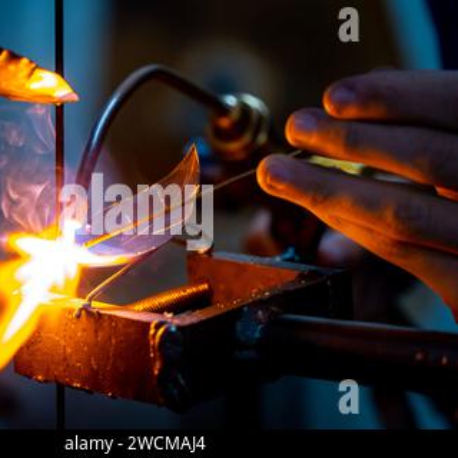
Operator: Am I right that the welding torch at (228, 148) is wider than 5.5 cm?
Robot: No
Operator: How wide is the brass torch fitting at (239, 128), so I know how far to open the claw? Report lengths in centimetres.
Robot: Just about 2.7 cm.
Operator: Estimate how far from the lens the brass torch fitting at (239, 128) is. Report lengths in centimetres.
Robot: That's 51.1 cm.
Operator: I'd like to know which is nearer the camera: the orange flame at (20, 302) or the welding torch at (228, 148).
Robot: It looks like the orange flame is nearer.
